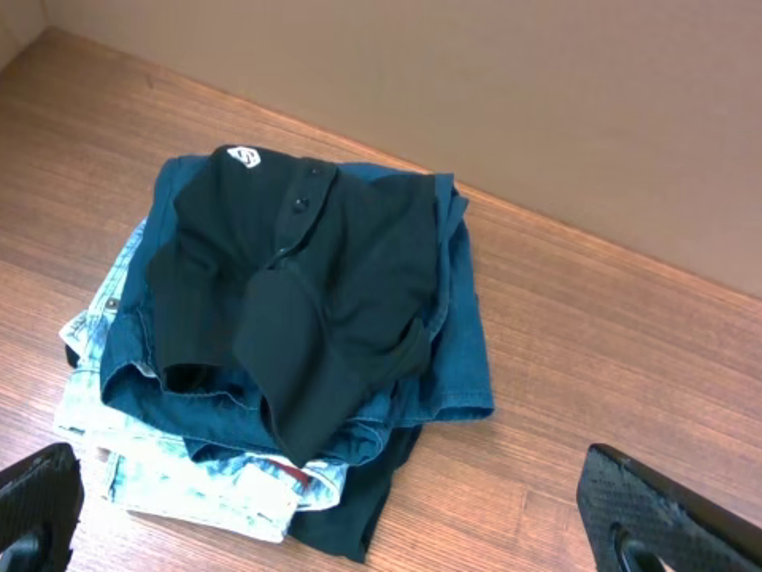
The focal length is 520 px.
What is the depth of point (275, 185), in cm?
36.5
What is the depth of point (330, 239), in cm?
33.7
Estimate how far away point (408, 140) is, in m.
0.536
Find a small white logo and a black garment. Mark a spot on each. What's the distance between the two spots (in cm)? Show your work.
Small white logo: at (243, 153), depth ≈ 38.0 cm
Black garment: at (292, 270), depth ≈ 31.2 cm
Offset across the image ≈ 9.8 cm
Depth offset = 38.0 - 31.2 = 6.8 cm
Distance = √(offset across the image² + depth offset²) = √(9.8² + 6.8²) = 11.9 cm
